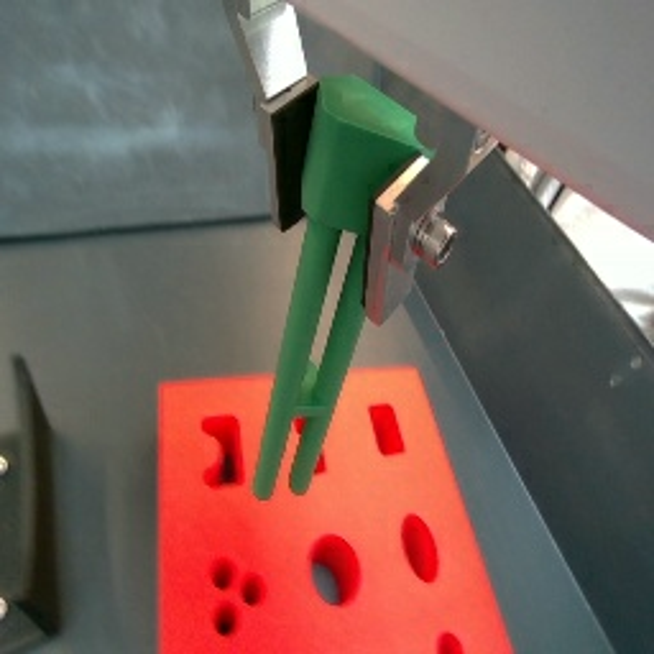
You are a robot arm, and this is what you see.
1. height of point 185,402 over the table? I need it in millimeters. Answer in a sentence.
Its height is 50 mm.
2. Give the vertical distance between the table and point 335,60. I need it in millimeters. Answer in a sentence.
It's 107 mm up.
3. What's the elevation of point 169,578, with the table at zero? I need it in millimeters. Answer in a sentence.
Its height is 50 mm.
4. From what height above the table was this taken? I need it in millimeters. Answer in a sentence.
The camera is at 328 mm.
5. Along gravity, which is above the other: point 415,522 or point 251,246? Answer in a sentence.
It's point 415,522.
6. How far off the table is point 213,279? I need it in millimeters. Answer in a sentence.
Its height is 0 mm.
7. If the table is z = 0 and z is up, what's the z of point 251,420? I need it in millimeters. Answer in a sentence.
Its height is 49 mm.
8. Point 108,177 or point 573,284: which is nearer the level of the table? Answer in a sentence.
It's point 108,177.
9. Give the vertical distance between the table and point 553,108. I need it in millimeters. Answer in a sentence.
It's 308 mm up.
